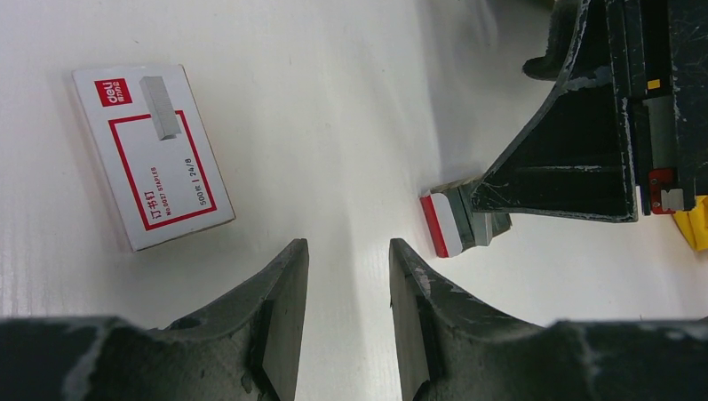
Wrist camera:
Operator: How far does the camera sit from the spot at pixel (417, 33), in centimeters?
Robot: 26.1 centimeters.
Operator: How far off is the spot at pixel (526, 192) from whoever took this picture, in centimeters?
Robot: 19.2 centimeters.
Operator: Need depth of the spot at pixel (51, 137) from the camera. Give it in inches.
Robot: 5.4 inches.
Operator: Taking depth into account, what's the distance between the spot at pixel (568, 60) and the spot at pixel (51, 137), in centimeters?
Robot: 19.8 centimeters.
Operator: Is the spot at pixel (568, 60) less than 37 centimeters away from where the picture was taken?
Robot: Yes.
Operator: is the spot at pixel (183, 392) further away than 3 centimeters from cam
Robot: Yes.
